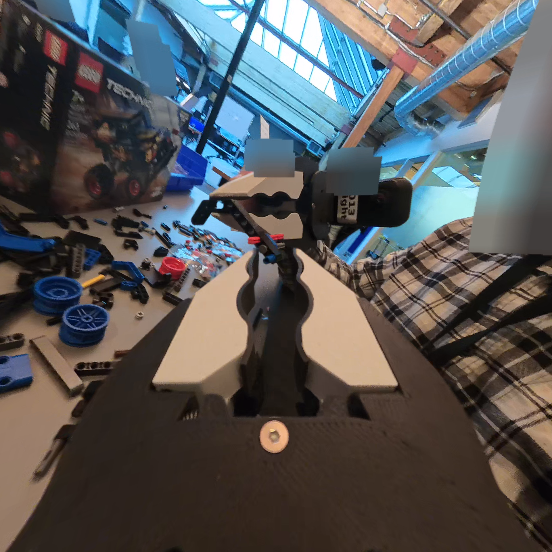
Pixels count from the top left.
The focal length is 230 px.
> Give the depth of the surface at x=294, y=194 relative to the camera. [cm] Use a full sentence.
The depth at the surface at x=294, y=194 is 21.8 cm.
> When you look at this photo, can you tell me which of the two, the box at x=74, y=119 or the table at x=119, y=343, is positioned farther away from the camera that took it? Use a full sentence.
Comparing the box at x=74, y=119 with the table at x=119, y=343, the object at greater depth is the box.
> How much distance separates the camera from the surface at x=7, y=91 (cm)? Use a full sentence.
In this image, the depth of the surface at x=7, y=91 is roughly 23.4 cm.
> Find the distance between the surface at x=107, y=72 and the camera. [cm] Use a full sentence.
The surface at x=107, y=72 is at a depth of 26.0 cm.
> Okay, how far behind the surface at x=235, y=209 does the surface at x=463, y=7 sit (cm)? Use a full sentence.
Seen from the camera, the surface at x=463, y=7 lies further off than the surface at x=235, y=209 by about 251.4 cm.
